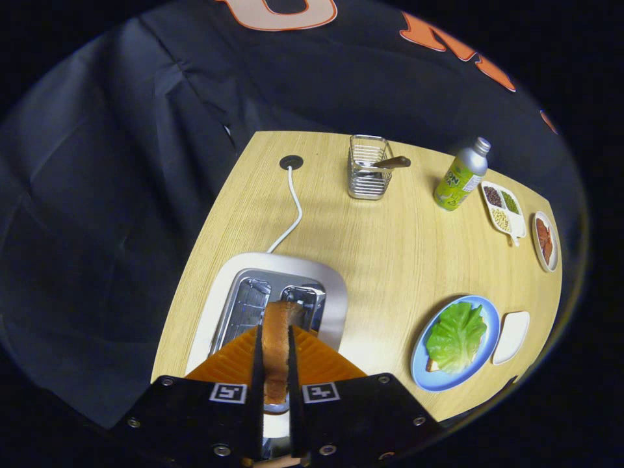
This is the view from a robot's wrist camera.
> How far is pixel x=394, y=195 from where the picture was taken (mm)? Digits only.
417
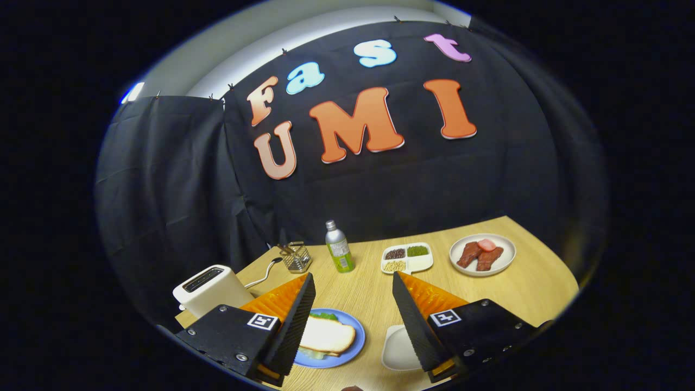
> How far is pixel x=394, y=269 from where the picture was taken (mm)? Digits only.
479
